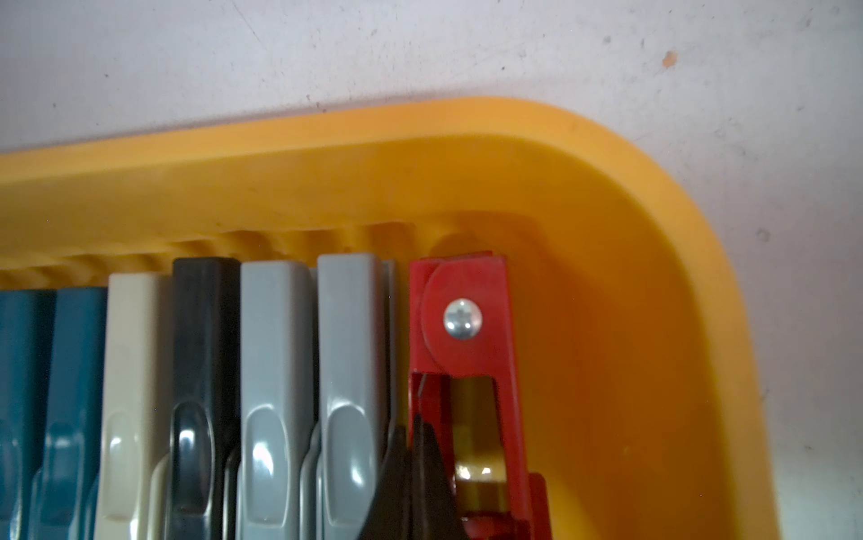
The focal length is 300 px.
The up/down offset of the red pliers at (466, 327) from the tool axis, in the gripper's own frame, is 31 mm up.
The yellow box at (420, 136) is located 83 mm from the end effector's fingertips.
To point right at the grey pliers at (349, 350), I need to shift 31 mm to the left and 14 mm up.
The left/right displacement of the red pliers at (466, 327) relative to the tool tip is 9 mm to the right.
